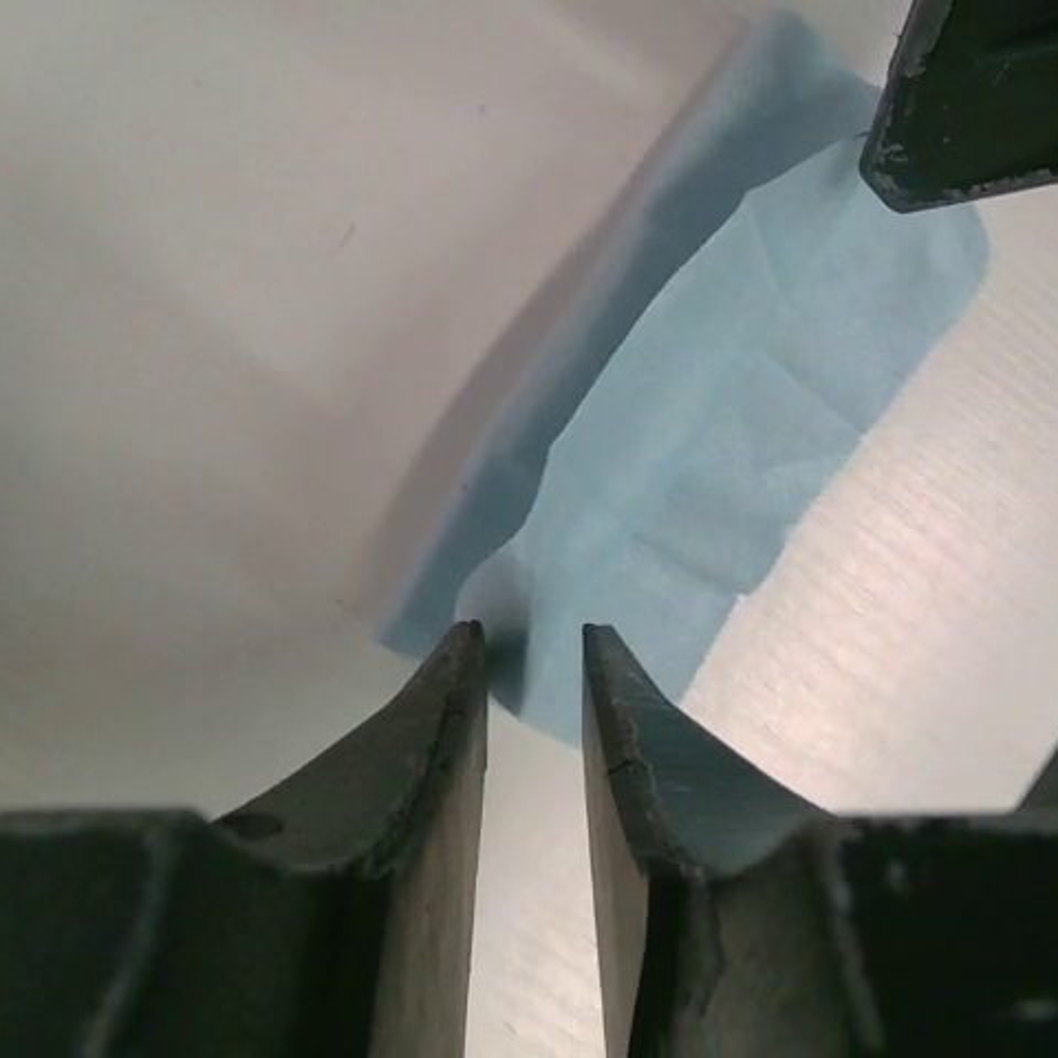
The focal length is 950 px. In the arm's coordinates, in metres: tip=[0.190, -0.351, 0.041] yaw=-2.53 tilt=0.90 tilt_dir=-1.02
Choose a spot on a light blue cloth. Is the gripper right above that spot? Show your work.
Light blue cloth: pixel (774, 296)
Spot straight below the gripper: (522, 633)
Error right in the picture ≈ 0.049 m
Error up in the picture ≈ 0.062 m
Picture right, in the arm's axes = (cos(yaw), sin(yaw)) = (cos(-2.53), sin(-2.53)) = (-0.819, -0.574)
Picture up, in the arm's axes = (-sin(yaw), cos(yaw)) = (0.574, -0.819)
Move = error right * picture right + error up * picture up = 0.049 * (-0.819, -0.574) + 0.062 * (0.574, -0.819) = (-0.005, -0.079) m
Target = tip + move = (0.190, -0.351) + (-0.005, -0.079) = (0.185, -0.430) m
Length of the move = sqrt((-0.005)^2 + (-0.079)^2) = 0.079 m
Lined up (within 0.02 m)? 0.079 >= 0.02, so no
